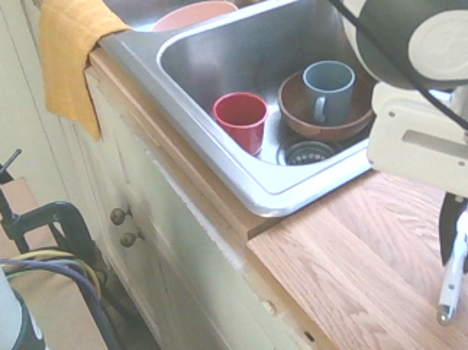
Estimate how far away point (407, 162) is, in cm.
46.1
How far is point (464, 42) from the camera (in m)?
0.309
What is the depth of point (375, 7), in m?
0.305
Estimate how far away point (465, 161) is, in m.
0.437
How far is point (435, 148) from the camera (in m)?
0.444
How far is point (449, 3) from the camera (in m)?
0.293
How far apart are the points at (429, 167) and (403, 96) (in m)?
0.063
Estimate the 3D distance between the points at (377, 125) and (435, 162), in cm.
5.4
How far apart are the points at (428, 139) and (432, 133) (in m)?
0.007
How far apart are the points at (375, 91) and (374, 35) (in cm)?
14.9
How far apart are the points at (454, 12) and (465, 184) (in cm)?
19.6
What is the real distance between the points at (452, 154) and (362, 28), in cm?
17.2
